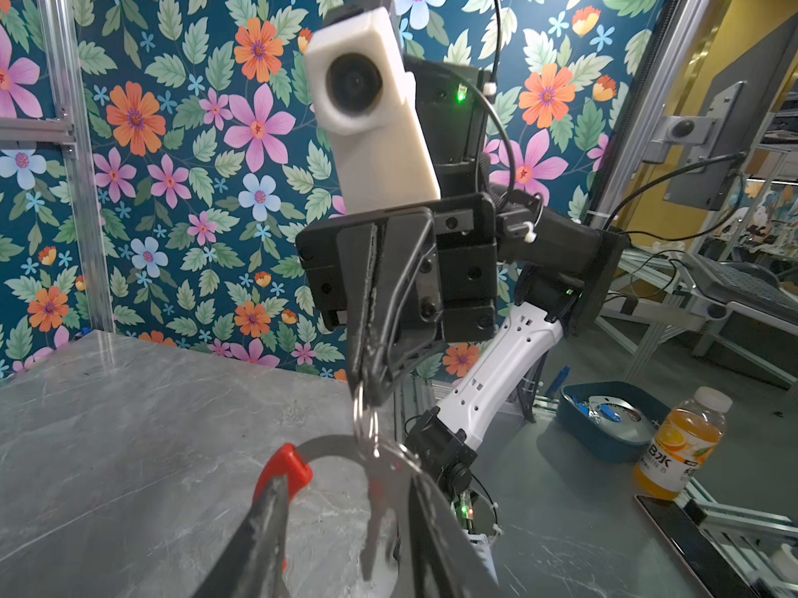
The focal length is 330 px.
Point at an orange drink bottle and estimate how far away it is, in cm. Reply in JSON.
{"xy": [678, 445], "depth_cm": 55.1}
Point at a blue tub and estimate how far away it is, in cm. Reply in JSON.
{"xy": [606, 419], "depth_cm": 70.1}
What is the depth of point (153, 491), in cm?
46.9
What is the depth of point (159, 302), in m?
0.801
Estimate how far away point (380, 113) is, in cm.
13.5
